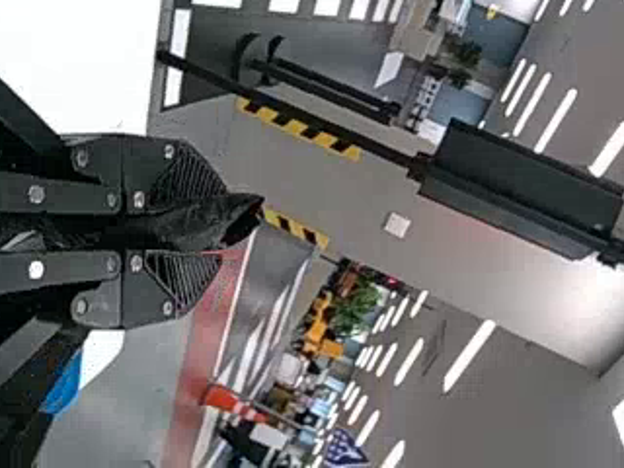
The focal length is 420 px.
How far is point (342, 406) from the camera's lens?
12560 mm

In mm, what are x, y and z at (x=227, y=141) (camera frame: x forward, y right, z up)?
(2580, -501, 556)

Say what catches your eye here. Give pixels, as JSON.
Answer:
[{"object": "dark package", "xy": [231, 217]}]

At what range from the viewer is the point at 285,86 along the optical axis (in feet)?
8.594

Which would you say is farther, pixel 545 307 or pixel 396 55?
pixel 396 55

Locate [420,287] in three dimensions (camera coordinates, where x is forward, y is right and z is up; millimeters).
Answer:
(2523, 660, -326)

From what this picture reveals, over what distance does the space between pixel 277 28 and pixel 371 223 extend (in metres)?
1.298

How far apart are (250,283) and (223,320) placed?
0.554 m

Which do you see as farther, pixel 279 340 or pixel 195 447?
pixel 279 340

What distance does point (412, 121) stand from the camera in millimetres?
12844

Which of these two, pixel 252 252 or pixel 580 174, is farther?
pixel 252 252

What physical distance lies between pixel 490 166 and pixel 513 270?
102.0 cm

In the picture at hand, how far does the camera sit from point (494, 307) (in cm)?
242.1

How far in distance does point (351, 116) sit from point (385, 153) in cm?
101.2

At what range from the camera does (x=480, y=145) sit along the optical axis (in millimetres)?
1524

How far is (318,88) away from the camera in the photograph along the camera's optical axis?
91.10 inches

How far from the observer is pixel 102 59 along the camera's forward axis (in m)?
0.506

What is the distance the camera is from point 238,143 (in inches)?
100.31
